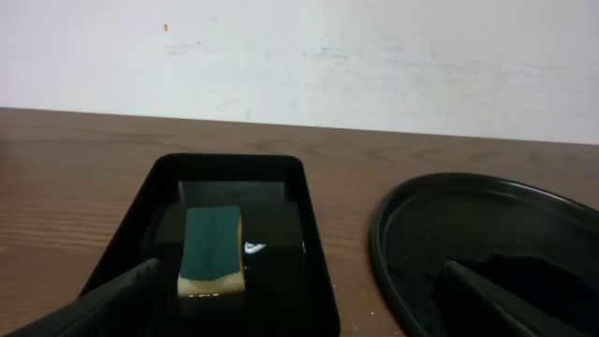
> width of the sponge? No need to be exact.
0.05 meters
> I'd like to know the distance between the sponge near x=211, y=272 and the rectangular tray near x=256, y=183. No need to be exact.
0.18 meters
> Tell me which of the sponge and the rectangular tray is more distant from the lens.
the rectangular tray
